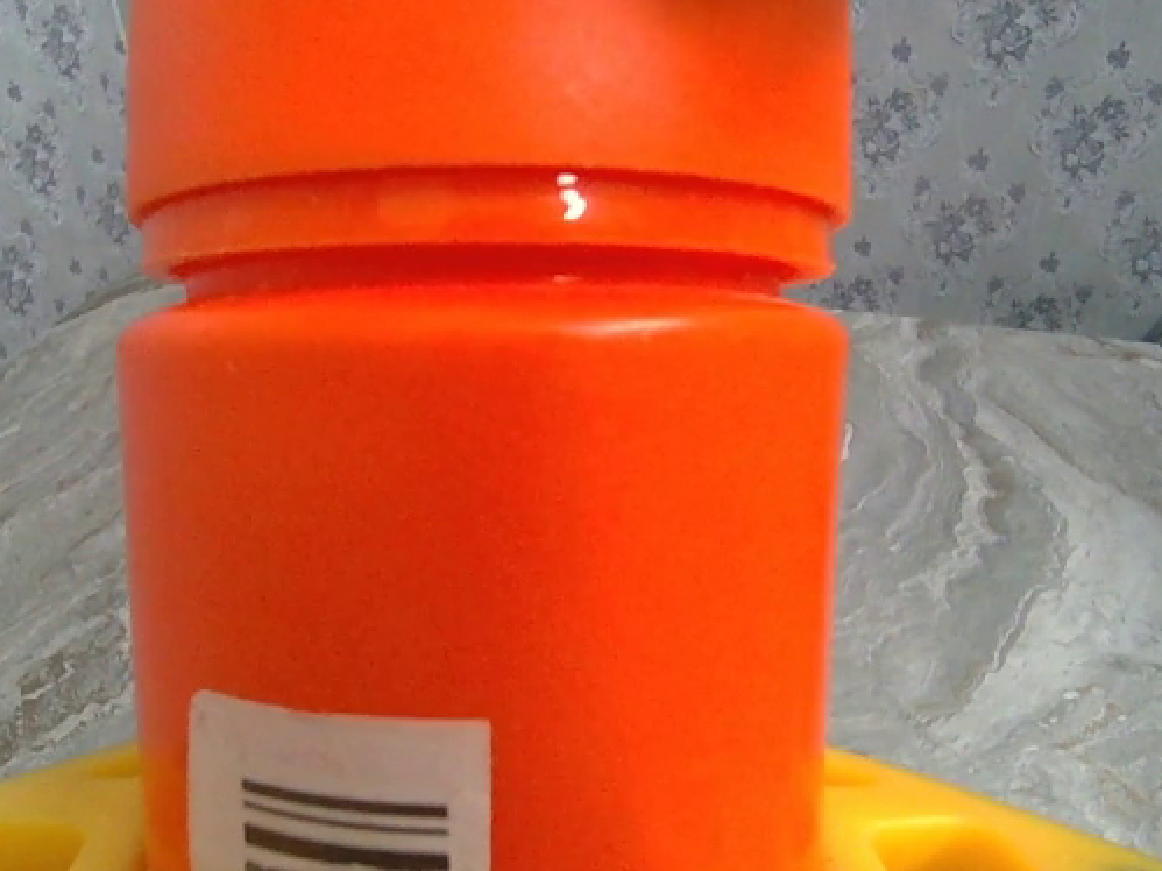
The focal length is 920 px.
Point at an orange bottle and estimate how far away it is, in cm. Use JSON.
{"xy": [487, 581], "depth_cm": 4.6}
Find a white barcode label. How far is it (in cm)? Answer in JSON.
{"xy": [336, 846], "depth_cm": 5.0}
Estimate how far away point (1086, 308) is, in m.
0.606
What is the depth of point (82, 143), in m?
0.674
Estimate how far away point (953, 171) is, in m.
0.586
